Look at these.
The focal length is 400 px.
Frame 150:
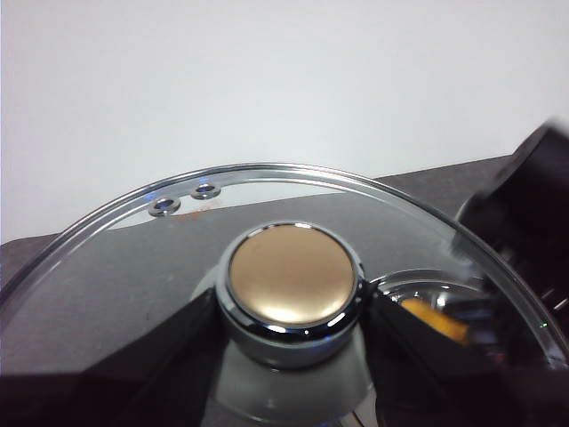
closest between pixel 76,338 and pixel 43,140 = Pixel 76,338.
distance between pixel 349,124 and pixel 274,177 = 65.4 centimetres.
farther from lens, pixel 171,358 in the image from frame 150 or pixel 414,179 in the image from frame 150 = Pixel 414,179 in the image from frame 150.
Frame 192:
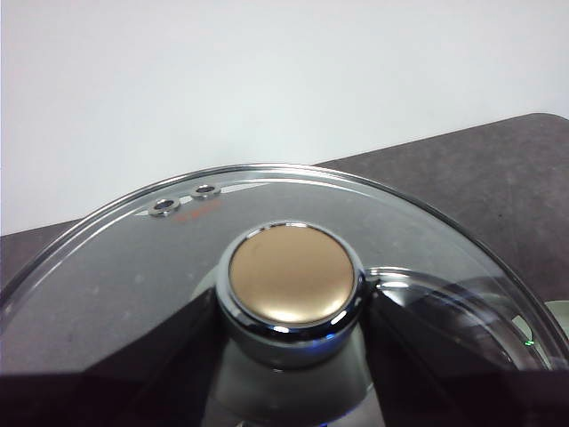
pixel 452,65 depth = 84.2 centimetres.
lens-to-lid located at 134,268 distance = 17.8 centimetres.
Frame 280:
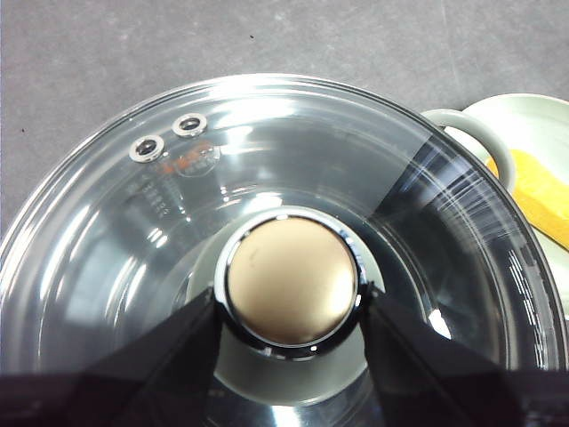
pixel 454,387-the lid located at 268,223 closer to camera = Pixel 454,387.
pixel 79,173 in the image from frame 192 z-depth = 73.2 centimetres.
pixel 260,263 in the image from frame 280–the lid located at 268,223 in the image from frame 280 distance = 1.3 centimetres.
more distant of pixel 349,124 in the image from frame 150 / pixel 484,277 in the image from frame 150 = Pixel 349,124 in the image from frame 150.
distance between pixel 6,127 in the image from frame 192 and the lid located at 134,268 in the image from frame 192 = 63.9 centimetres.
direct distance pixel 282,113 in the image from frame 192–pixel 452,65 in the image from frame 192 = 37.3 centimetres.
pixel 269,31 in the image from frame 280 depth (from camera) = 41.9 centimetres.
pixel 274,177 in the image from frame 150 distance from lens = 21.8 centimetres.
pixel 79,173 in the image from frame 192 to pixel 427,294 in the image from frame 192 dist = 72.0 centimetres.
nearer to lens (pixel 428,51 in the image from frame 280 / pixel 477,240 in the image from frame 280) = Pixel 477,240 in the image from frame 280.
